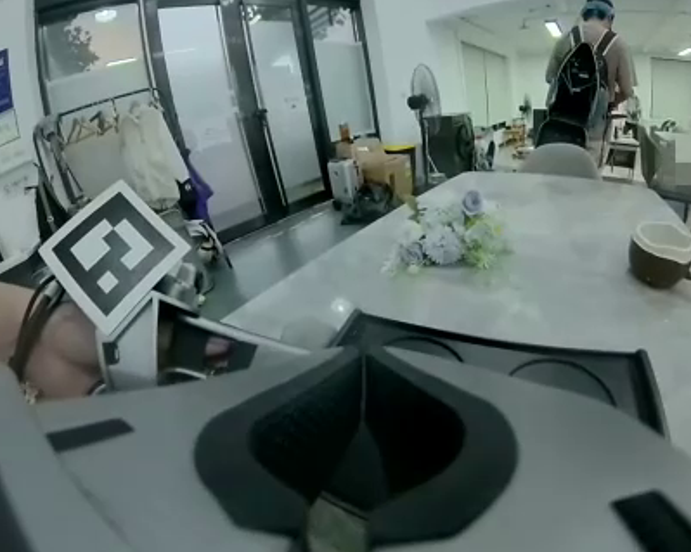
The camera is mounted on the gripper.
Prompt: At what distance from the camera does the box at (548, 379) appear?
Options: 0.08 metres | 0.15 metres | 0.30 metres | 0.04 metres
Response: 0.15 metres

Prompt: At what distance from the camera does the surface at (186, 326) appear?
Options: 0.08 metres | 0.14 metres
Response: 0.14 metres

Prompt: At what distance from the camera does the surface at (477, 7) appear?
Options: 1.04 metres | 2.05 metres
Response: 2.05 metres

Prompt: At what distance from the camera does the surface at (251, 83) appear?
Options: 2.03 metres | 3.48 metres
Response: 2.03 metres

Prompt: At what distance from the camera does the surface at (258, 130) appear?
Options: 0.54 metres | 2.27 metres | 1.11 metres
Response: 2.27 metres

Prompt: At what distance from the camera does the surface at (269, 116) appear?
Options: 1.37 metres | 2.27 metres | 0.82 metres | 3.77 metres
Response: 2.27 metres

